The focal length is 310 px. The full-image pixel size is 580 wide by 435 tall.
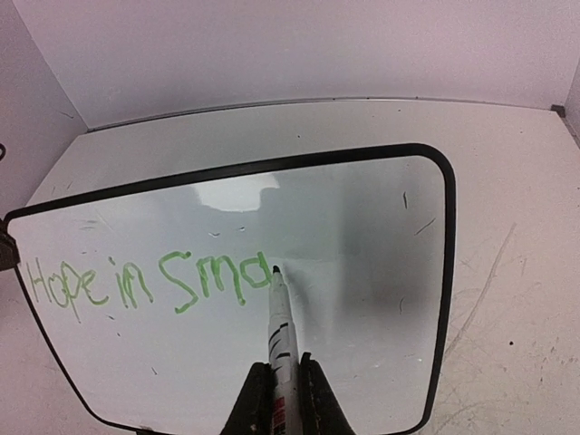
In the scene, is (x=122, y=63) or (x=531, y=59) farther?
(x=122, y=63)

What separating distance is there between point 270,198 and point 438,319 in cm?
11.5

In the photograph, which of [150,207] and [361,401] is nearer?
[150,207]

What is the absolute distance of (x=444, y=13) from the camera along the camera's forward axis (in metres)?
0.36

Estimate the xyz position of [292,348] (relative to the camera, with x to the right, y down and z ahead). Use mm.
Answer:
(3, 42, 95)

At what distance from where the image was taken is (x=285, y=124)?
0.49 metres

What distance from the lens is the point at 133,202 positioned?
0.15m

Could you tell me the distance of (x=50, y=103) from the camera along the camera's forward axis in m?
0.63

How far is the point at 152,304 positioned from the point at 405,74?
517 millimetres

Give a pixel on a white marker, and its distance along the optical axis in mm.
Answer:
[280,330], 103 mm

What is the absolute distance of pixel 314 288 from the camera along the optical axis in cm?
15.7

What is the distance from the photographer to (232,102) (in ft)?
2.00

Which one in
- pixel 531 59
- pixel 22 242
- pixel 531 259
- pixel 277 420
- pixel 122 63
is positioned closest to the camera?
pixel 277 420

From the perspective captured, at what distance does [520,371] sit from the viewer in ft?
0.67

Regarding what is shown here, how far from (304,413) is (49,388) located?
410 millimetres

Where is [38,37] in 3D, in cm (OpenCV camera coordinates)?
(-61.2, -45.5, 52.2)

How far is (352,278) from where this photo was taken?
0.15 m

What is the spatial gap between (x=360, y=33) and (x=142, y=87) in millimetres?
478
